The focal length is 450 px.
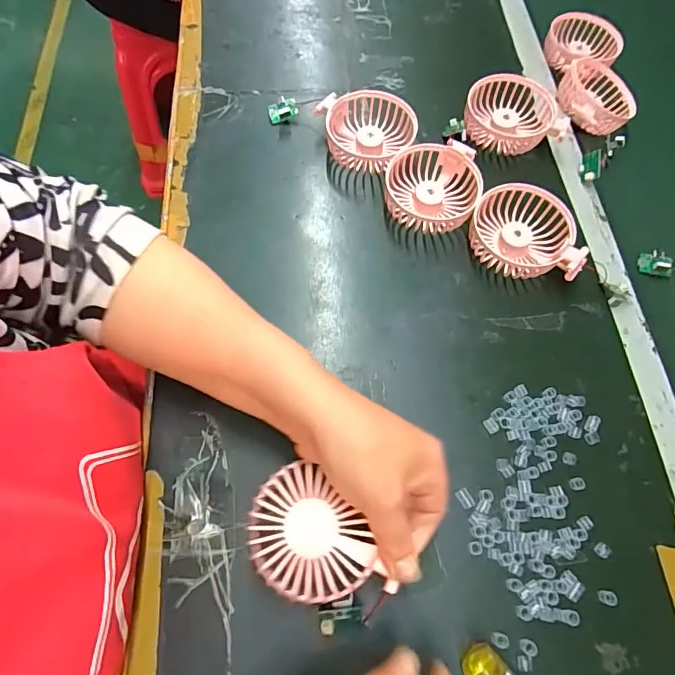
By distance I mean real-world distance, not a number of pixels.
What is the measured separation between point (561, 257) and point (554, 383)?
0.107 m

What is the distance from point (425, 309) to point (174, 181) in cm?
27.7

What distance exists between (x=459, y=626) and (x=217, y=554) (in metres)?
0.174

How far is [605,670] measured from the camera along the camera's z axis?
0.972ft

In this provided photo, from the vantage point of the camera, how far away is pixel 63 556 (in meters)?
0.224

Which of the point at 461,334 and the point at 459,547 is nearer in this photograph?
the point at 459,547

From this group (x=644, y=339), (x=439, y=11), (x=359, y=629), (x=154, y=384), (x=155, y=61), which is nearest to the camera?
(x=359, y=629)

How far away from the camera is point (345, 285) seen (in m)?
0.406

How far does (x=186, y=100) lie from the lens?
48.4 centimetres

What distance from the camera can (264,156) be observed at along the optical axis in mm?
466

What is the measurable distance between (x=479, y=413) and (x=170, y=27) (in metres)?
0.918

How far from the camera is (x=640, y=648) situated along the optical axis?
30.0 centimetres

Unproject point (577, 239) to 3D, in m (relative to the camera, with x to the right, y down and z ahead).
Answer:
(0.206, -0.084, 0.385)

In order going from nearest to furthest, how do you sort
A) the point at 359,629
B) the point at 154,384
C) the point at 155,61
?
the point at 359,629, the point at 154,384, the point at 155,61

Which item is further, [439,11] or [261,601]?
[439,11]

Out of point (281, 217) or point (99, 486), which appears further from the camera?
point (281, 217)

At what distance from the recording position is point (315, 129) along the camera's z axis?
48.3cm

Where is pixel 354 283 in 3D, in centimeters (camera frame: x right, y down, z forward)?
(1.5, -5.0, 40.9)

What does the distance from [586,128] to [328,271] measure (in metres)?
0.337

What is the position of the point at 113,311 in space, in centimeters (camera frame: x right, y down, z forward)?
(-14.1, -1.7, 28.3)

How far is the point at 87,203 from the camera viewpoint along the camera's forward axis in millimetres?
283

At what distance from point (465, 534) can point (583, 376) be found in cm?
16.3

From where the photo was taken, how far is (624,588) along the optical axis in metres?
0.311
